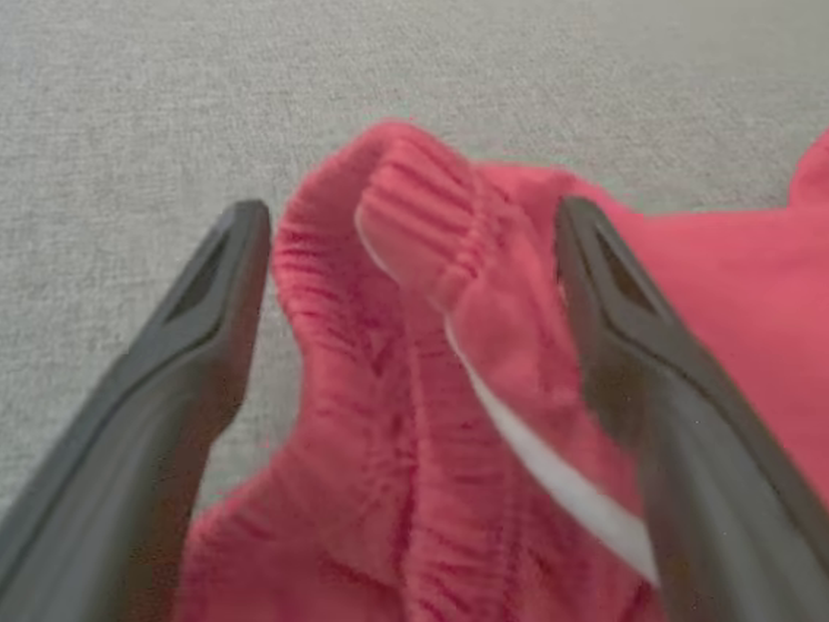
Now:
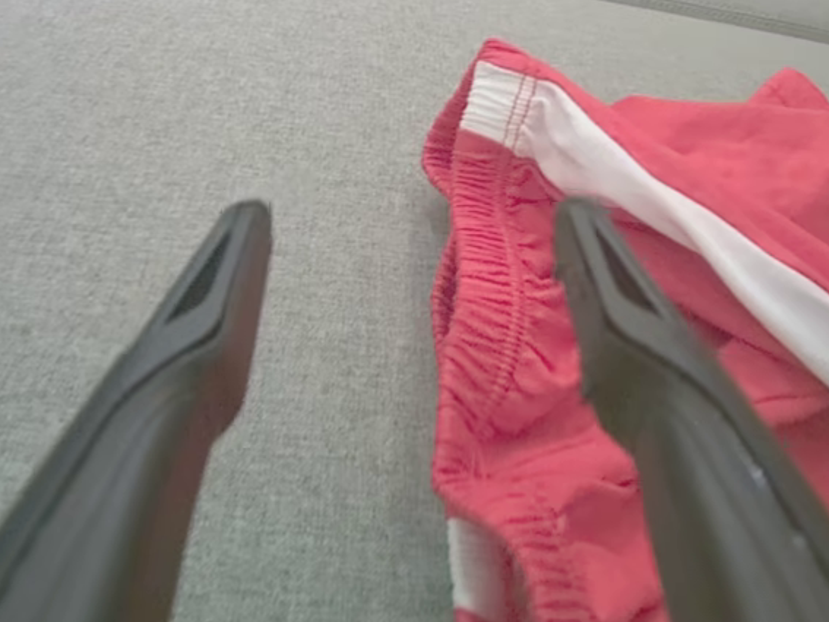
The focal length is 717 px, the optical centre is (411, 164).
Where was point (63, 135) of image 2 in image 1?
out of view
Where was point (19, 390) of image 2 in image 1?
out of view
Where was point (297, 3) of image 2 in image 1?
out of view
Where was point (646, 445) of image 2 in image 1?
on the gripper
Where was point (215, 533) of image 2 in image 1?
out of view
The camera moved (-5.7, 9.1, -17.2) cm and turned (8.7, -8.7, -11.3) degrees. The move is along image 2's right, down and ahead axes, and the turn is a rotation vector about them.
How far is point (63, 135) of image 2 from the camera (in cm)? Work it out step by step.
Same point in image 1: out of view, so can't triangulate
Depth ≈ 23.9 cm
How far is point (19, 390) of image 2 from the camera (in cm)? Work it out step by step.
Same point in image 1: out of view, so can't triangulate
Depth ≈ 17.0 cm
